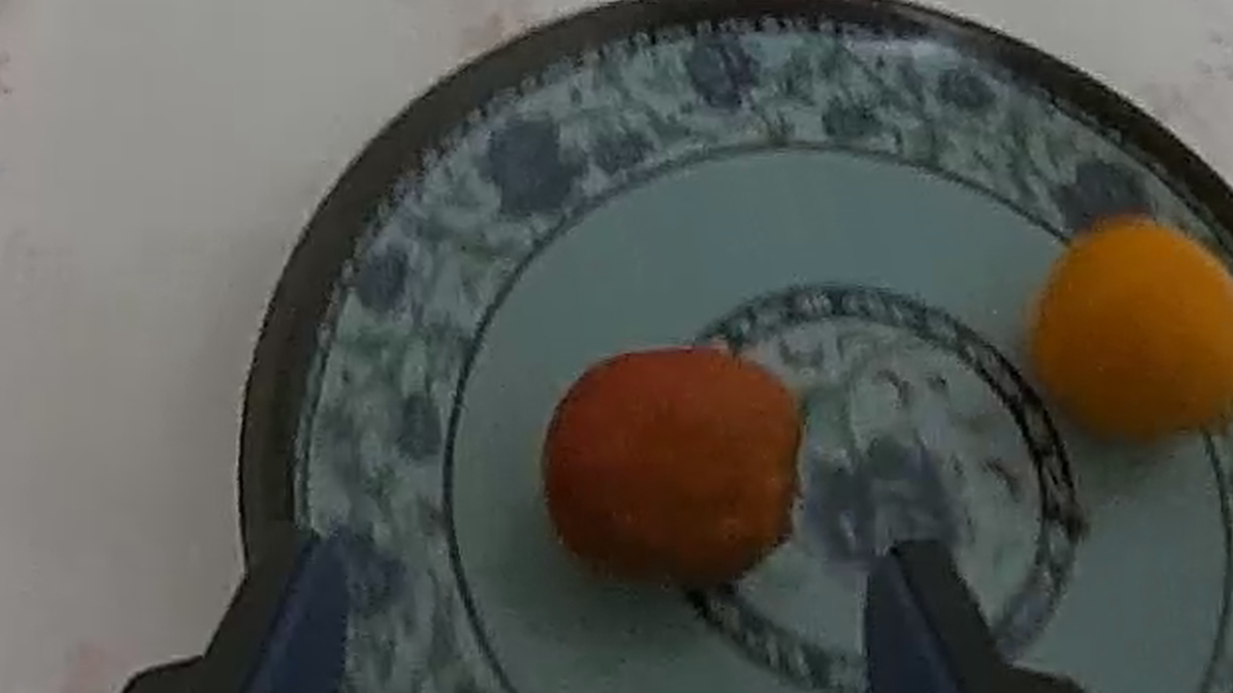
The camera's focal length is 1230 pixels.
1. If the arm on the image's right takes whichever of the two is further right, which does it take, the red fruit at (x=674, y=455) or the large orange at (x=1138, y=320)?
The large orange.
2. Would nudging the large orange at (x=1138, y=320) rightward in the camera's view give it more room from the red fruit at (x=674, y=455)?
Yes.
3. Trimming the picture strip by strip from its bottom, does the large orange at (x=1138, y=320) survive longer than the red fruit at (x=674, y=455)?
Yes.
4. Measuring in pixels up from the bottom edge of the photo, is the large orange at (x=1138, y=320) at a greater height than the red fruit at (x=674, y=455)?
Yes.
